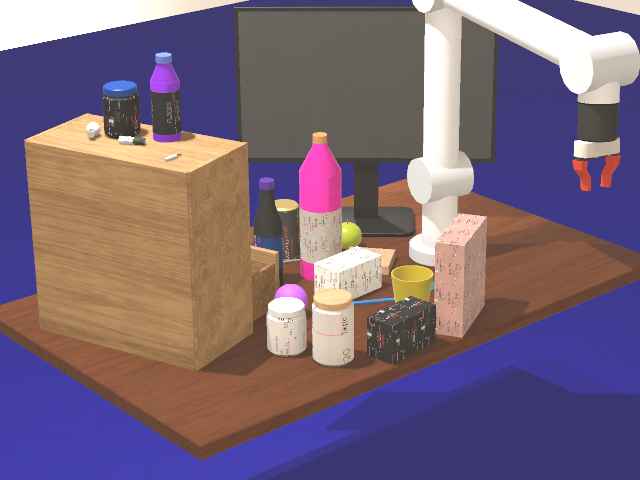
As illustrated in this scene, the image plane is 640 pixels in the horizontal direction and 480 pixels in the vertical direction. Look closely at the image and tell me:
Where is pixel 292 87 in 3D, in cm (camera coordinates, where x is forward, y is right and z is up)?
(350.8, -6.1, 33.9)

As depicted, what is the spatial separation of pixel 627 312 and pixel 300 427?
3.978 ft

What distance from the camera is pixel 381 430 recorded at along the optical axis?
13.600 feet

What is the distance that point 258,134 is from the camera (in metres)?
3.552

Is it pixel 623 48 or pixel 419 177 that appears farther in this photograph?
pixel 419 177

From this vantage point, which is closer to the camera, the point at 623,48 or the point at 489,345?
the point at 623,48

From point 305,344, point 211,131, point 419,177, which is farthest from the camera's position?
point 211,131

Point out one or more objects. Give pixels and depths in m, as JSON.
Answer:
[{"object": "cup", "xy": [411, 282], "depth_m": 3.087}, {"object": "monitor", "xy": [354, 94], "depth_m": 3.508}]

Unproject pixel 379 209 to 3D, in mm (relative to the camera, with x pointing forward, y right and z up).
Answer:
(3683, 139, 71)

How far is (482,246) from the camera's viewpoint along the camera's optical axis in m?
3.122

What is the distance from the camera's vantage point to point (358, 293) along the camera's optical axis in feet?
10.639

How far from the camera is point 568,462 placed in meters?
3.982

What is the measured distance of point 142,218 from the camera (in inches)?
113.57

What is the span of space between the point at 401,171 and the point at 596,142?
3166 mm

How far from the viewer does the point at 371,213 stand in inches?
142.69

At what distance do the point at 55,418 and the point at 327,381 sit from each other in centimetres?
152.6

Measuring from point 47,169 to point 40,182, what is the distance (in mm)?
36

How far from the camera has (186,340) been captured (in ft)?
9.610
